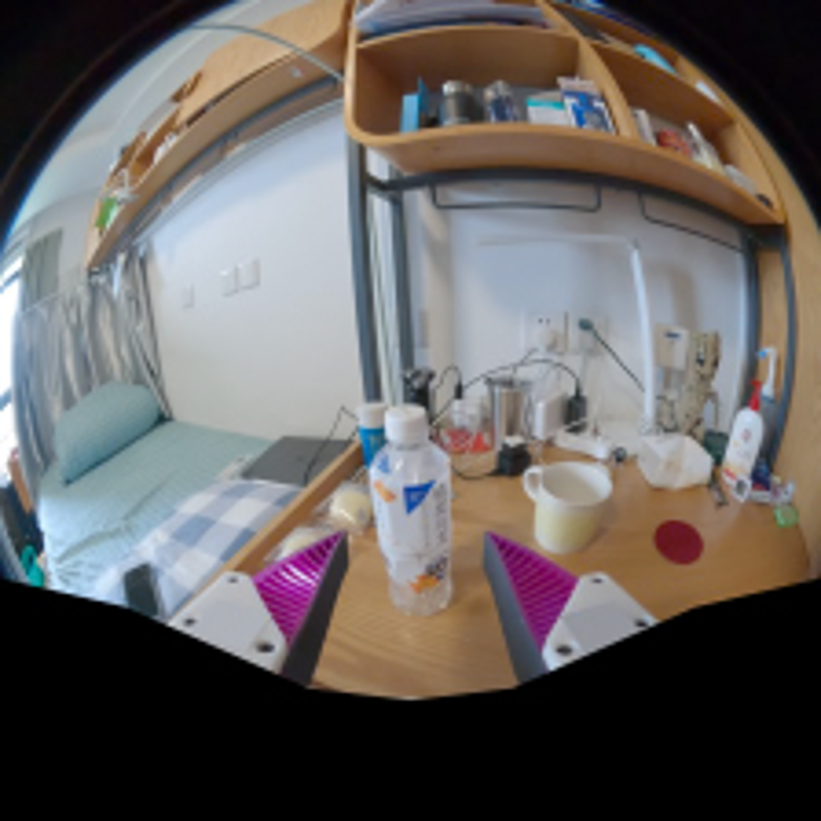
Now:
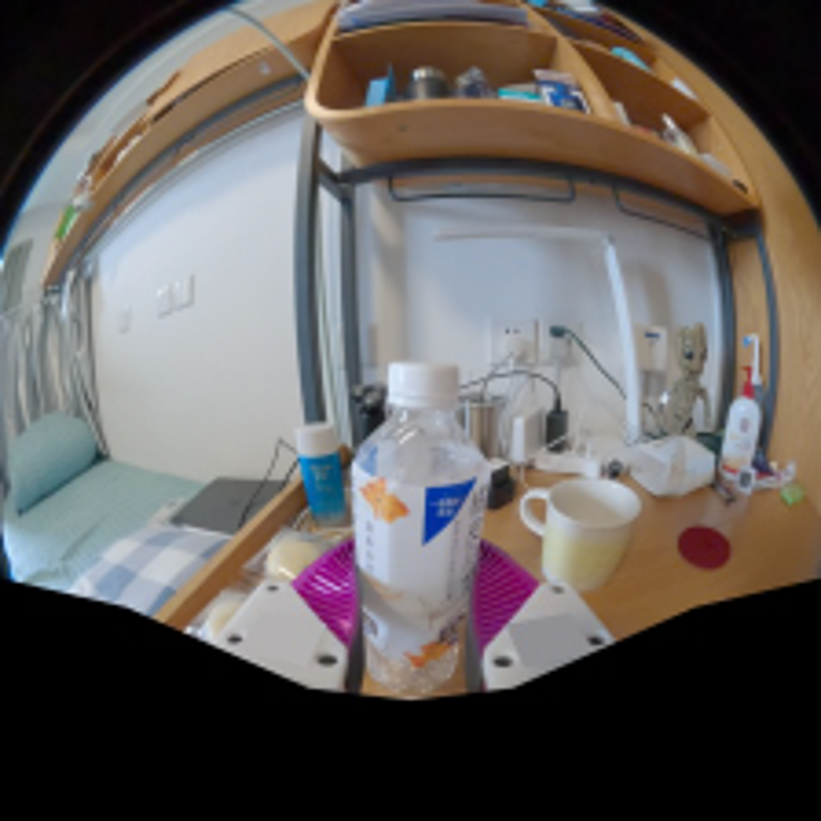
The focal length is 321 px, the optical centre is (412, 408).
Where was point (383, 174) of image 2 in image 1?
[425, 183]
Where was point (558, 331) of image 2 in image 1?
[586, 325]
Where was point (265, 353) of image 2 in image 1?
[329, 331]
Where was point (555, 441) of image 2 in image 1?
[574, 423]
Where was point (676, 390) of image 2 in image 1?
[688, 390]
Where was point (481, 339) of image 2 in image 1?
[517, 327]
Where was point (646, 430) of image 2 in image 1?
[661, 422]
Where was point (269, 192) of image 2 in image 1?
[323, 185]
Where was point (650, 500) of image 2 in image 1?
[646, 488]
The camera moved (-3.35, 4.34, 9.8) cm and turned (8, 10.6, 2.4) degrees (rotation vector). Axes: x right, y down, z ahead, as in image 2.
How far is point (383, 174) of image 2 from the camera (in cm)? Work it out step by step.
Match in image 1: (425, 183)
Lens distortion: too large to triangulate
Estimated depth: about 39.2 cm
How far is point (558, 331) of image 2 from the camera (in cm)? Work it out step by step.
Match in image 1: (586, 325)
Lens distortion: too large to triangulate
Estimated depth: about 51.3 cm
